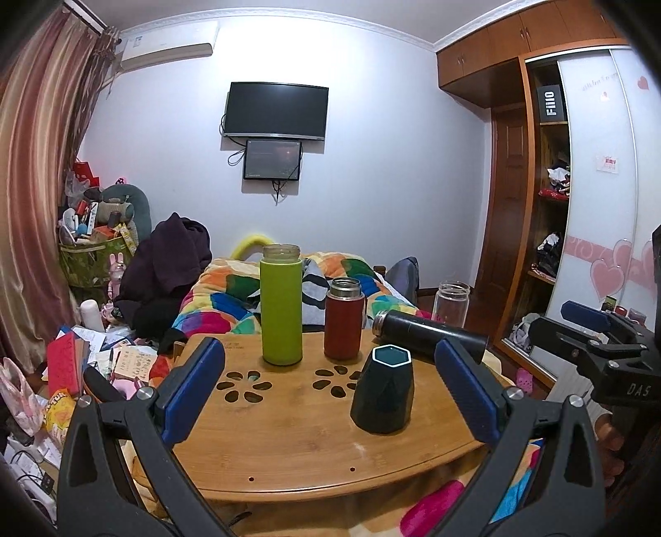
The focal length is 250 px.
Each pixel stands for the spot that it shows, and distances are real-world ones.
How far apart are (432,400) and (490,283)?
2454 millimetres

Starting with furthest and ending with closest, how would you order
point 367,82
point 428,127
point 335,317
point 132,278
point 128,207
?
point 428,127
point 367,82
point 128,207
point 132,278
point 335,317

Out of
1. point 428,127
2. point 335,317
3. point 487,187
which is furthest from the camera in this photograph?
point 487,187

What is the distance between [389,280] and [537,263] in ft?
3.880

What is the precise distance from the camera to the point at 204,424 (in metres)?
0.225

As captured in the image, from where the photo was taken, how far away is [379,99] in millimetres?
1738

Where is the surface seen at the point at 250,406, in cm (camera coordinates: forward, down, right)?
(27.2, 17.4, -10.1)

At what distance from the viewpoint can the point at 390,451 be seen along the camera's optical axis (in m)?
0.212

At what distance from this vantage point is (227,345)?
0.407 meters

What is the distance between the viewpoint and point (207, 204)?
1.672 metres

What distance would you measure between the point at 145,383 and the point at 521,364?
185.9cm

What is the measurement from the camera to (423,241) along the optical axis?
2.217 meters

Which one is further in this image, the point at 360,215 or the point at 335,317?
the point at 360,215

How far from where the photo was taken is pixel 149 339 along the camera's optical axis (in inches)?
26.36

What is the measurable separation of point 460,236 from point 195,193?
2423 mm

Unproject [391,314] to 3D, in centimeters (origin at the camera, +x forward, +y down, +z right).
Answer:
(44.0, 8.5, 10.8)

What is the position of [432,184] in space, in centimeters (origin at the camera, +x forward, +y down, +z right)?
(207.8, -74.7, 91.0)

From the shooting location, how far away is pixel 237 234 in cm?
179.7

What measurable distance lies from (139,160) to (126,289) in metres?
1.252

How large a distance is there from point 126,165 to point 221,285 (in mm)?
1568

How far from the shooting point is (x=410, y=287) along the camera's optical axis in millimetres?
1946

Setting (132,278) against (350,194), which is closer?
(132,278)

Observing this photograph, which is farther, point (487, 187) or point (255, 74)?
point (487, 187)
